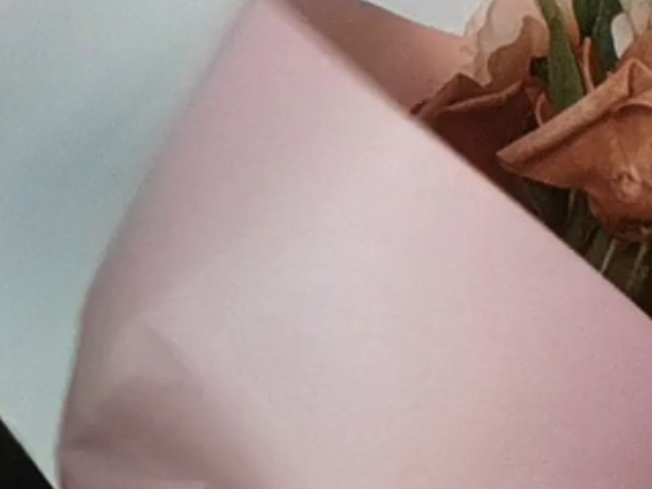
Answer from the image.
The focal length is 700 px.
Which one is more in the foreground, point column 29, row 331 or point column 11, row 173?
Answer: point column 29, row 331
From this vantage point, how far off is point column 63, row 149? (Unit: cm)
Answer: 31.9
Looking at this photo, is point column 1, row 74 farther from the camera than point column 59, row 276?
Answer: Yes
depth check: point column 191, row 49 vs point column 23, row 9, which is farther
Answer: point column 23, row 9
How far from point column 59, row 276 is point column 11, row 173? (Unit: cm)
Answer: 9.1
